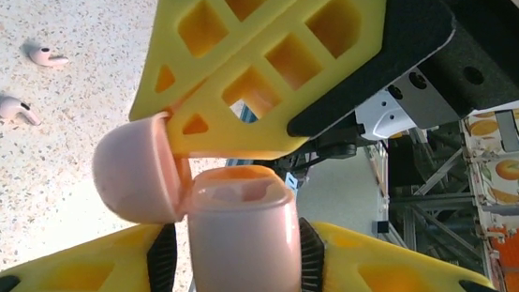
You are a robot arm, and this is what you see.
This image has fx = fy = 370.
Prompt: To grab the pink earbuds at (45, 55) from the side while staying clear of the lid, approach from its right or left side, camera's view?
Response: left

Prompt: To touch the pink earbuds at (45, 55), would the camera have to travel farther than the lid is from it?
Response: yes

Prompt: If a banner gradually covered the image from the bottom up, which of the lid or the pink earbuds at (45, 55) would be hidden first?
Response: the lid

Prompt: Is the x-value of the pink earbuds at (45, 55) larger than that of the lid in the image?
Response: no

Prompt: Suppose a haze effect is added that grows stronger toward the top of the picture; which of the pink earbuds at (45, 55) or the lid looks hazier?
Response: the pink earbuds

